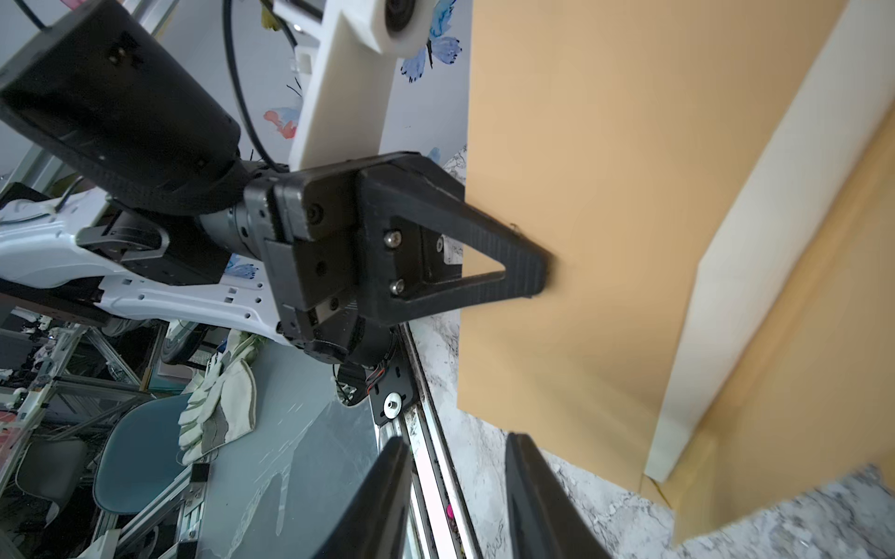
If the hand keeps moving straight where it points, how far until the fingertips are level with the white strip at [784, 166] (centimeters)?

1.2 centimeters.

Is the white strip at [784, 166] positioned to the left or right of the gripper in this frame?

Right.

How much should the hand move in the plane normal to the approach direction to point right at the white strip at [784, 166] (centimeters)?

Right: 7.5 centimeters, up: 7.7 centimeters.

